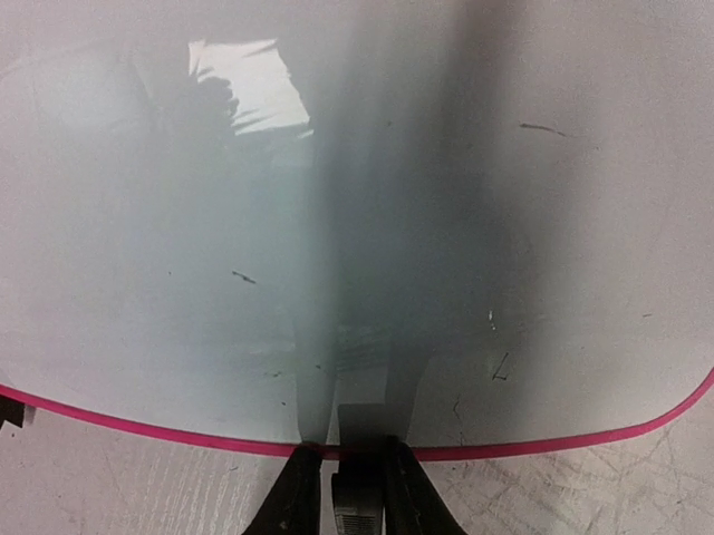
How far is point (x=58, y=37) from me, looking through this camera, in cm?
That's 7.7 centimetres.
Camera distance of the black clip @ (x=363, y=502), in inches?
Maybe 3.5 inches.
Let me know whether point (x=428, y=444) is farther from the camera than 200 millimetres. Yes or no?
no
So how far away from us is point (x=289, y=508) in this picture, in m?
Its depth is about 0.064 metres.
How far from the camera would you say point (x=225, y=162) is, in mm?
92 millimetres.
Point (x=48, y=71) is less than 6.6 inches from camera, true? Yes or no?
yes
